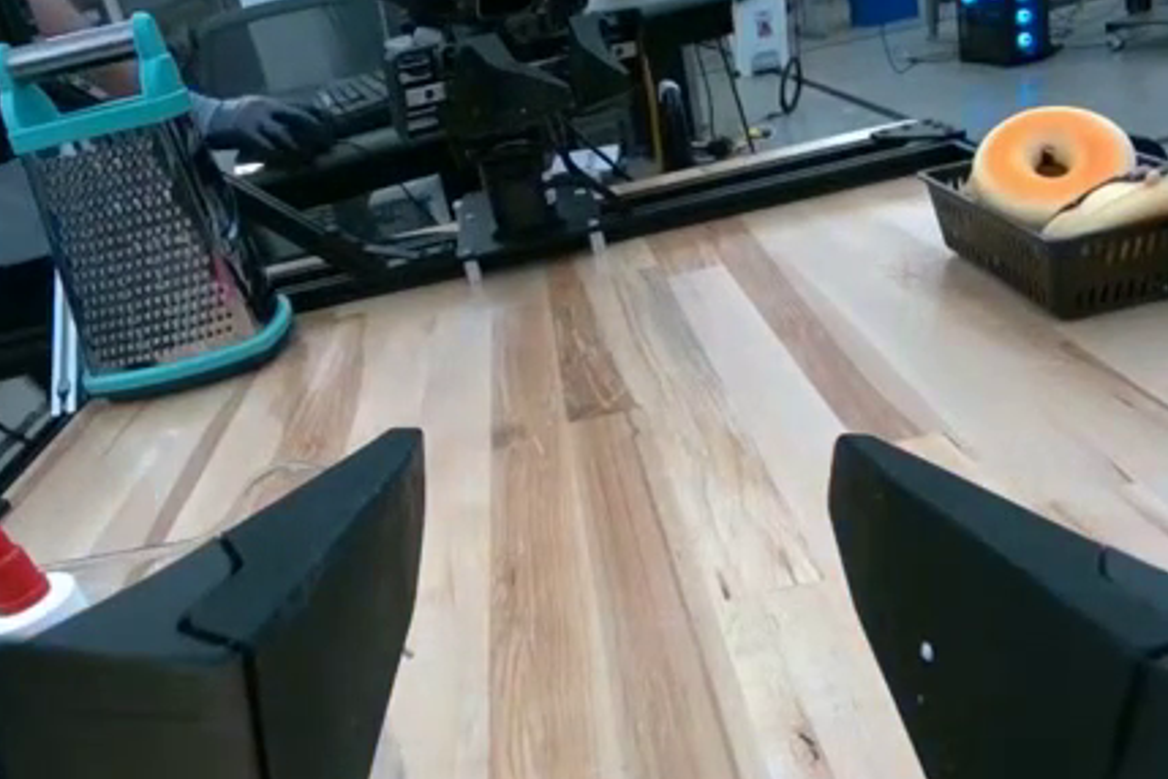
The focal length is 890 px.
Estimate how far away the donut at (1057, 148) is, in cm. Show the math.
True size ~ 7.9 cm
Opposite edges: (981, 199), (1105, 121)
Size in the image = sqrt((1105 - 981)**2 + (199 - 121)**2) = 146 px
Depth = focal length * true size / size in the image = 890 * 7.9 / 146 = 48.2 cm
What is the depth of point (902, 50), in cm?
517.9
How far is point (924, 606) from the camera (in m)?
0.08
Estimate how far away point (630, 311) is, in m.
0.61
